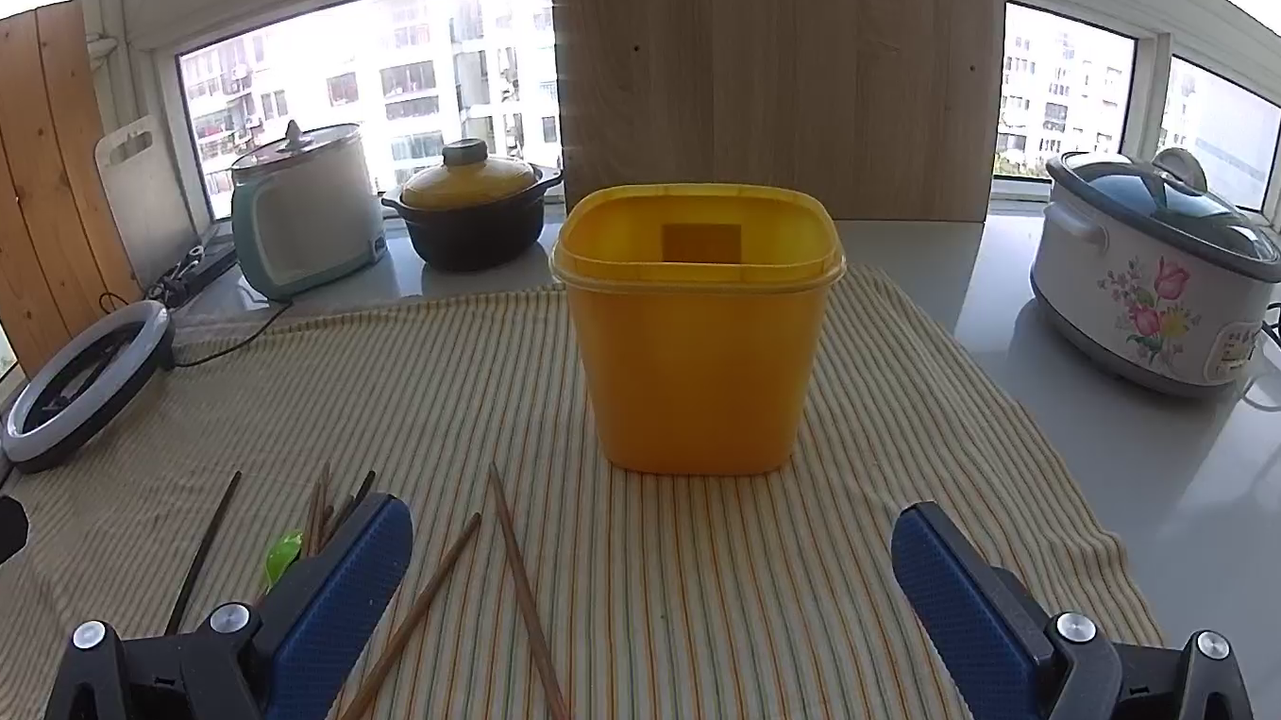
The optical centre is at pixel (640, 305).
**Question:** In the camera's frame, with x right, y down, z forward, what is the (x, y, z) position of the yellow lid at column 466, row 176 in metres?
**Answer:** (-0.186, -0.155, 0.559)

